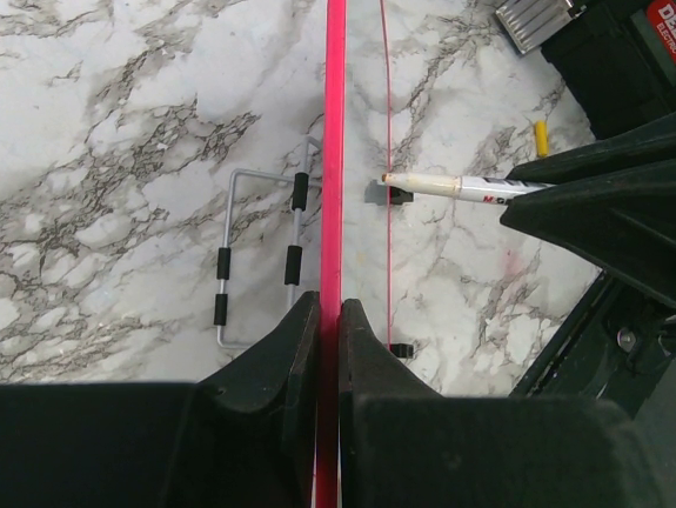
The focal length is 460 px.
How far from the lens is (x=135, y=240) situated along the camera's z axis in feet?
1.207

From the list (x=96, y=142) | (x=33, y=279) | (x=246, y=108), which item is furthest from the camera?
(x=246, y=108)

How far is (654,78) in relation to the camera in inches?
19.11

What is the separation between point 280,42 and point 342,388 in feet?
1.417

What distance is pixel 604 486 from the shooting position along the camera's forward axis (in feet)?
0.100

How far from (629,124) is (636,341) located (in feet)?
0.867

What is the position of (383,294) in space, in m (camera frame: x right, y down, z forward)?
(0.044, 0.039, 0.441)

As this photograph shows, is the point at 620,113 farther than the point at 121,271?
Yes

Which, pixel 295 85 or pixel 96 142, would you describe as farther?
pixel 295 85

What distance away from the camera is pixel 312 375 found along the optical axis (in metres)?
0.085

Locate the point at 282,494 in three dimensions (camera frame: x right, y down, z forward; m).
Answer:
(-0.008, 0.033, 0.064)

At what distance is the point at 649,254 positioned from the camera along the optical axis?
0.169 meters

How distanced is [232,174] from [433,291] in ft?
0.739

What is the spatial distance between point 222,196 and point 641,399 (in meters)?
0.541

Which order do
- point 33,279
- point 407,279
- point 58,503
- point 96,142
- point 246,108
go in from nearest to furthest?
point 58,503
point 33,279
point 96,142
point 246,108
point 407,279

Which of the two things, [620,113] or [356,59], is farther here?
[620,113]

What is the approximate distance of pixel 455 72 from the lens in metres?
0.522

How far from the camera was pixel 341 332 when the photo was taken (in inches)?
4.28

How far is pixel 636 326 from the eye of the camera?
0.548 m

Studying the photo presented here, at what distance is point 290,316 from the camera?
12.1 centimetres

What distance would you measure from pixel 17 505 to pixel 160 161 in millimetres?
387

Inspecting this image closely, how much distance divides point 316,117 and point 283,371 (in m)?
0.391

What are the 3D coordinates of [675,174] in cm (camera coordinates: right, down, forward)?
(10.8, -2.5, 14.3)
